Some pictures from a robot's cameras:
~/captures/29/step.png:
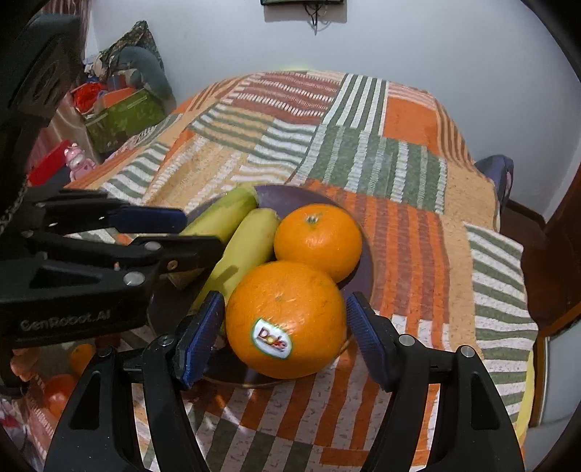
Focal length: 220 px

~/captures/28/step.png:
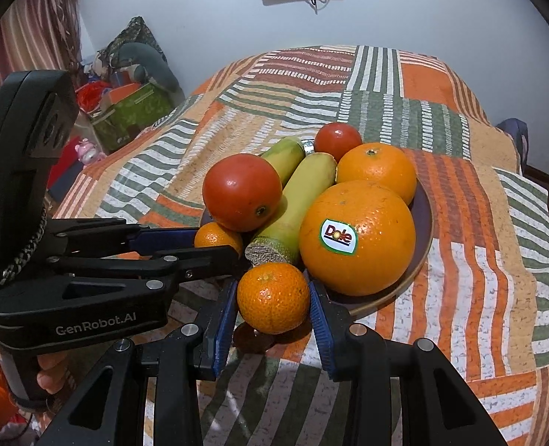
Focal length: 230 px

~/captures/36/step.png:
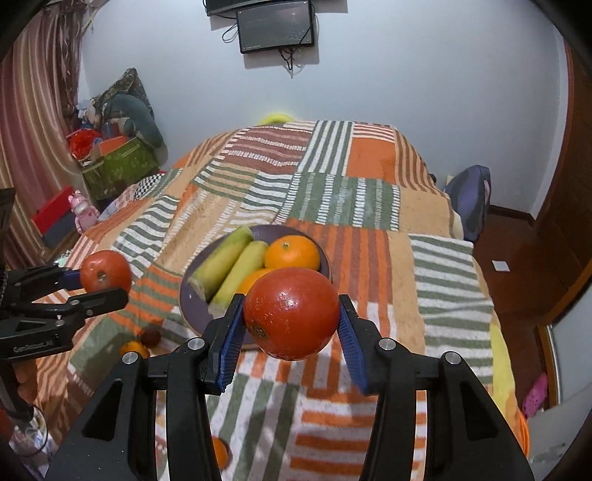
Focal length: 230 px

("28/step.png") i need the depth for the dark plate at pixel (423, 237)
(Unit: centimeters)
13.1 centimeters

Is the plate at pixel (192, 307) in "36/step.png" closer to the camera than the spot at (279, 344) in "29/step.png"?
no

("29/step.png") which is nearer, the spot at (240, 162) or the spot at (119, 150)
the spot at (240, 162)

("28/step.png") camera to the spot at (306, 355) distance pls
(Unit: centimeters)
11.1 centimeters

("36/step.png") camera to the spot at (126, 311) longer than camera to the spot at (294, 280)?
yes

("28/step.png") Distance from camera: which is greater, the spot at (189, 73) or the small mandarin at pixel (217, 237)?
the spot at (189, 73)

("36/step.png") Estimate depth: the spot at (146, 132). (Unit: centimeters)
121.4 centimeters

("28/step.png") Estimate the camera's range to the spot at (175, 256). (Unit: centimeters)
11.0 centimeters

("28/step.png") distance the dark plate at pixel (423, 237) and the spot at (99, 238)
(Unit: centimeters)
21.3 centimeters

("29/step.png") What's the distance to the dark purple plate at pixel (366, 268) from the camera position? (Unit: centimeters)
15.8 centimeters

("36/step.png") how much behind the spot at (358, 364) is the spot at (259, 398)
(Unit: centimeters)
10.3 centimeters

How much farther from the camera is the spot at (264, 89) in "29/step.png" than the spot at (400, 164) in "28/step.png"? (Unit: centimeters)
23.6 centimeters

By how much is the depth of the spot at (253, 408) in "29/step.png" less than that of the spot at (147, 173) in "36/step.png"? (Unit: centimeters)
127.9 centimeters

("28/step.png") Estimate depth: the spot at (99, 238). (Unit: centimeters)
11.6 centimeters

